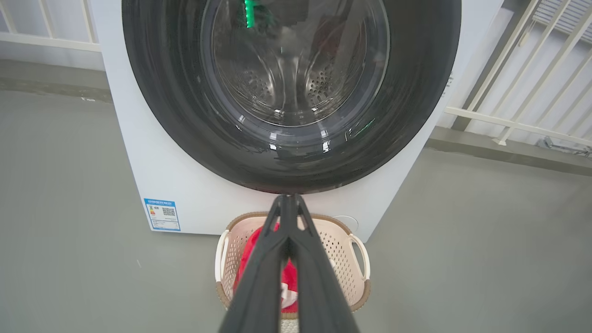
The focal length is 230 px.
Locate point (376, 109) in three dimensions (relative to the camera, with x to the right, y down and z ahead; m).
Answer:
(0.147, -0.128, 0.413)

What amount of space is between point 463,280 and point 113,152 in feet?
4.32

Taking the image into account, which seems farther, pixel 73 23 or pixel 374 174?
pixel 73 23

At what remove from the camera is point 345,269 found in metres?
0.55

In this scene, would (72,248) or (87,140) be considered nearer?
(72,248)

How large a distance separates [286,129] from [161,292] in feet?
1.54

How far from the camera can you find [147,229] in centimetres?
62.5

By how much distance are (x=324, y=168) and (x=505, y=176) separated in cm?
154.8

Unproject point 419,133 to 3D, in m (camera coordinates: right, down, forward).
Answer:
(0.263, -0.097, 0.479)

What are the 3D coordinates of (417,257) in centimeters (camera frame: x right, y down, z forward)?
(39.4, 25.8, 72.9)

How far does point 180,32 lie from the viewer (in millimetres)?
324

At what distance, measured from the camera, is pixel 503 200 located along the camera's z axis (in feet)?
3.72

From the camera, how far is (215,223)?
0.59m

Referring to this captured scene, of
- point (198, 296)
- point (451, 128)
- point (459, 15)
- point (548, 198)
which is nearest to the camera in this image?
point (459, 15)

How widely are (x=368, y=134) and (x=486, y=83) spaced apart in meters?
1.56

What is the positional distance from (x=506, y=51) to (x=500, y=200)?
93.9cm

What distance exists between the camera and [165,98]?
1.184ft

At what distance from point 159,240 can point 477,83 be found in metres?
1.94

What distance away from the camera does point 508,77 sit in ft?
4.59

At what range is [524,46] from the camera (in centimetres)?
129.4

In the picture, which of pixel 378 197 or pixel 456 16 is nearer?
pixel 456 16

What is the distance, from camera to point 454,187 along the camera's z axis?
114.5 cm

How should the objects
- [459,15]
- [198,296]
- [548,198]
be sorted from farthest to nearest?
[548,198], [198,296], [459,15]
